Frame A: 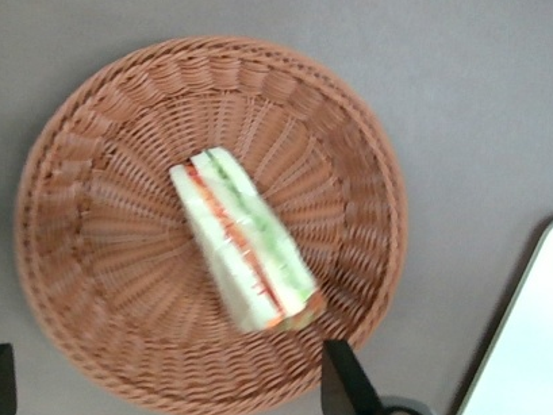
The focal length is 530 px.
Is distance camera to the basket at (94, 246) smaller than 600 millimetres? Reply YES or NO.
YES
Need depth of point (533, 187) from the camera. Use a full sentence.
From where the picture was taken, point (533, 187) is about 490 millimetres away.
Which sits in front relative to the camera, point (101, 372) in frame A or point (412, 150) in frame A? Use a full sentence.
Of point (101, 372) in frame A and point (412, 150) in frame A, the lower depth value goes to point (101, 372) in frame A.
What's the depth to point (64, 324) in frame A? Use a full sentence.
The estimated depth of point (64, 324) in frame A from the camera is 389 millimetres.
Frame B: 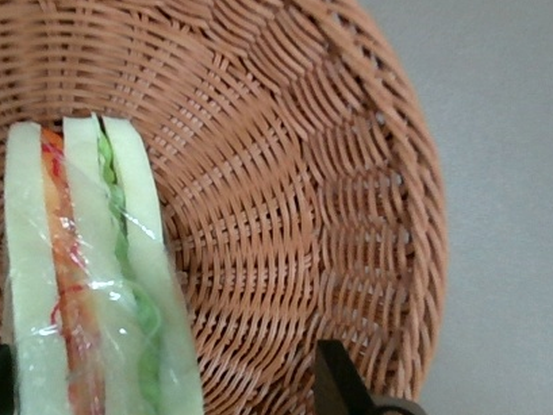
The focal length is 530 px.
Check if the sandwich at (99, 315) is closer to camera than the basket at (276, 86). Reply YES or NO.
YES
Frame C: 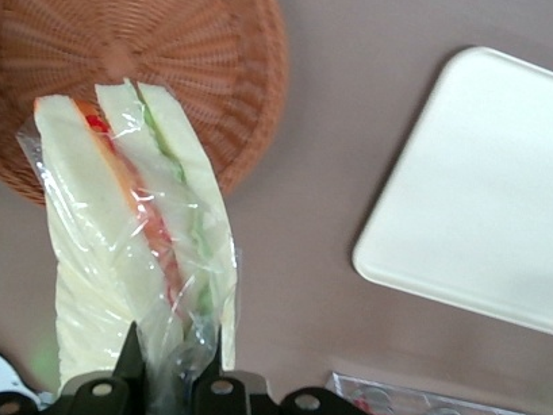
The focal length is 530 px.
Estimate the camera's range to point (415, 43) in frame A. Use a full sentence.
Point (415, 43) in frame A is at a depth of 439 millimetres.
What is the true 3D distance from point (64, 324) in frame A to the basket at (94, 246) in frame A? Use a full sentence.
Point (64, 324) in frame A and the basket at (94, 246) in frame A are 64 millimetres apart.
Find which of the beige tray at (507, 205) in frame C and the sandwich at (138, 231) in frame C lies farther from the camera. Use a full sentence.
Between the beige tray at (507, 205) in frame C and the sandwich at (138, 231) in frame C, the one lying at greater depth is the beige tray.
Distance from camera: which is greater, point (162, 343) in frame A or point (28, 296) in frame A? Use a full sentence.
Of point (162, 343) in frame A and point (28, 296) in frame A, the one farther from the camera is point (162, 343) in frame A.
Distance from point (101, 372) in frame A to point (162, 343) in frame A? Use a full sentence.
From point (162, 343) in frame A to point (101, 372) in frame A it is 59 millimetres.
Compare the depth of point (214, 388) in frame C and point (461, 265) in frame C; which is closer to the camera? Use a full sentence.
Between point (214, 388) in frame C and point (461, 265) in frame C, the one more in the foreground is point (214, 388) in frame C.
